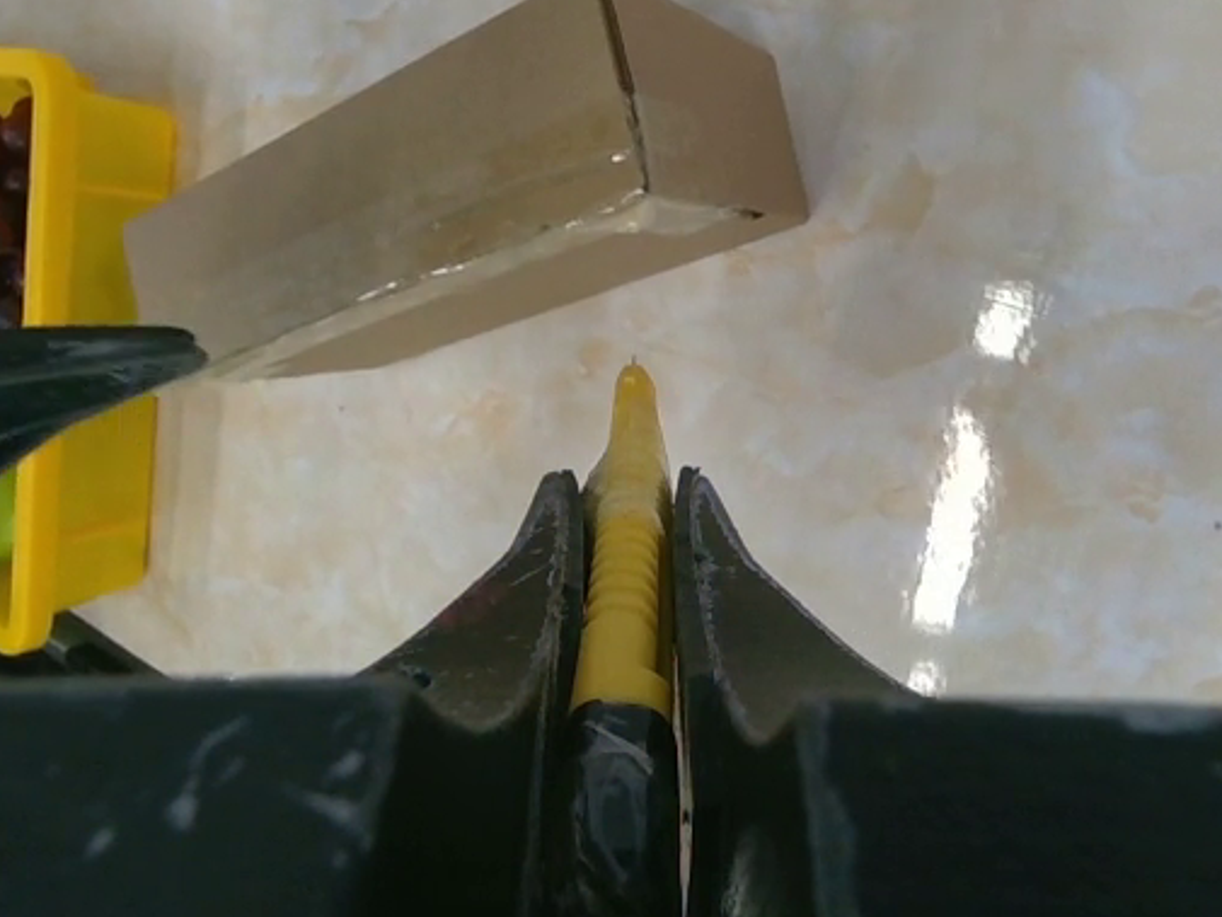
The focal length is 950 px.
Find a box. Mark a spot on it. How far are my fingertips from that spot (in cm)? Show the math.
Where the fingertips would meet: at (641, 495), depth ≈ 14.9 cm
Box: at (594, 141), depth ≈ 19.9 cm
Forward = object depth − fingertip depth = 19.9 − 14.9 = 5.0 cm
Right of the fingertips ≈ -1.1 cm
Down from the fingertips ≈ -6.7 cm
Straight-line distance = √(forward² + right² + down²) = √(5.0² + (-1.1)² + (-6.7)²) = 8.4 cm
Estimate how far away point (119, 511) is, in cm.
42.1
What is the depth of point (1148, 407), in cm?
23.3
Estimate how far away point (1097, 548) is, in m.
0.241
